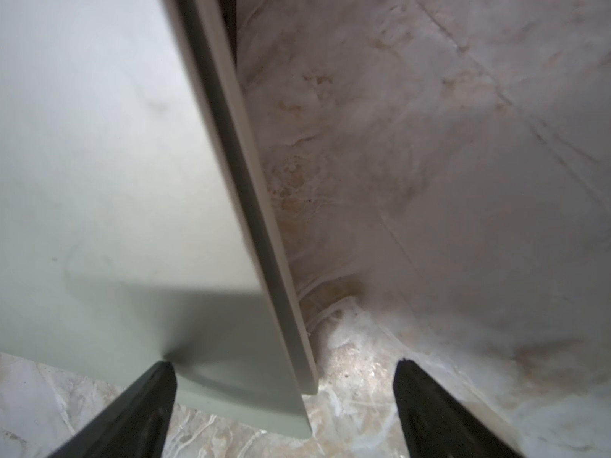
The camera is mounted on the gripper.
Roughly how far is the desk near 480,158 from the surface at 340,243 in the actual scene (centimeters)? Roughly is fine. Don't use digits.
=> Seven centimetres
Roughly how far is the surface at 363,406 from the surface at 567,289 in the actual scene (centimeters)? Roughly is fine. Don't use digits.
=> Eleven centimetres
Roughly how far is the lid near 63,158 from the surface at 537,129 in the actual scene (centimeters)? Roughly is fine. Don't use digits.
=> Seventeen centimetres
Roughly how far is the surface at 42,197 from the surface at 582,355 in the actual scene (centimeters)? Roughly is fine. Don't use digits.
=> Twenty centimetres
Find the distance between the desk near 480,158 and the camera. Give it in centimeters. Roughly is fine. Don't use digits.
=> Twelve centimetres
